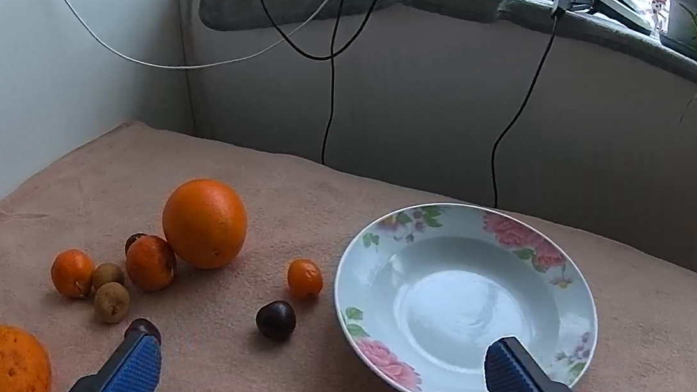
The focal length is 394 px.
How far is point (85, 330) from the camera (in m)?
0.239
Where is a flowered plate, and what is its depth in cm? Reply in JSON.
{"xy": [463, 307], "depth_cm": 25.7}
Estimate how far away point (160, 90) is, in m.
0.559
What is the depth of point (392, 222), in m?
0.290
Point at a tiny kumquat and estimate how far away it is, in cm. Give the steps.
Position in the image: (305, 277)
Edges: (305, 258), (305, 300)
Span in the image = 300 - 258 = 42 px
Actual span: about 2.9 cm
Depth = focal length * actual span / span in the image = 394 * 2.9 / 42 = 27.2 cm
